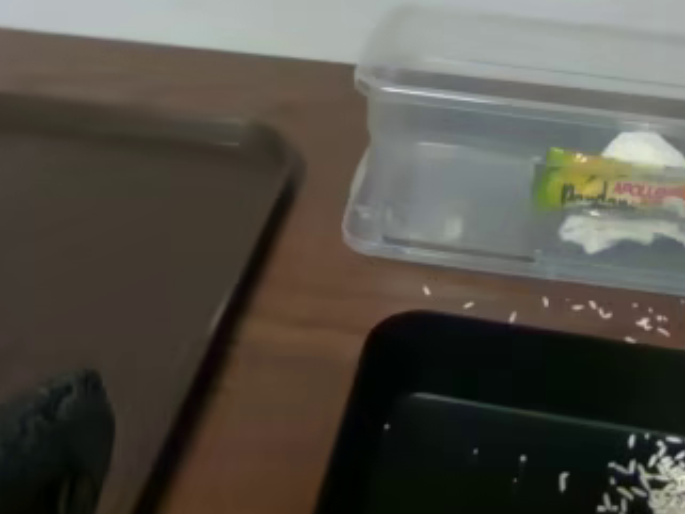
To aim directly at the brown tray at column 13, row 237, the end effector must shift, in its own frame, down.
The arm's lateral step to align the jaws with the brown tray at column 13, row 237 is 23.1 cm to the left.
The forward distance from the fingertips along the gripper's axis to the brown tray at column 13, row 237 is 25.0 cm.
